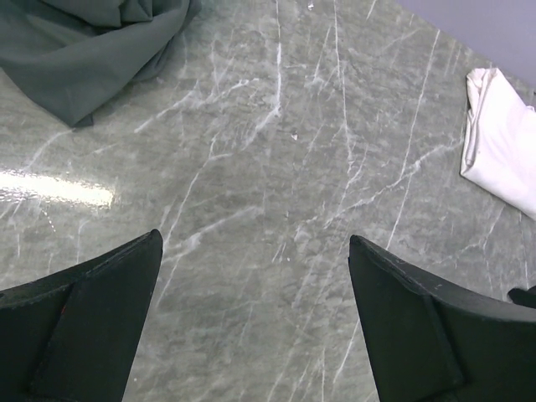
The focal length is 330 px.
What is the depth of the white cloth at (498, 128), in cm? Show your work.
Actual size ≈ 23.8 cm
Edge pixels: (498, 69), (498, 196)
Size in pixels = 196 − 69 = 127 px
Depth = focal length × actual size ÷ size in pixels = 330 × 23.8 ÷ 127 = 61.8 cm
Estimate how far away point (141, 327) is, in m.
0.13
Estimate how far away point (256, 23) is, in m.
0.42
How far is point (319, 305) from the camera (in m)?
0.42
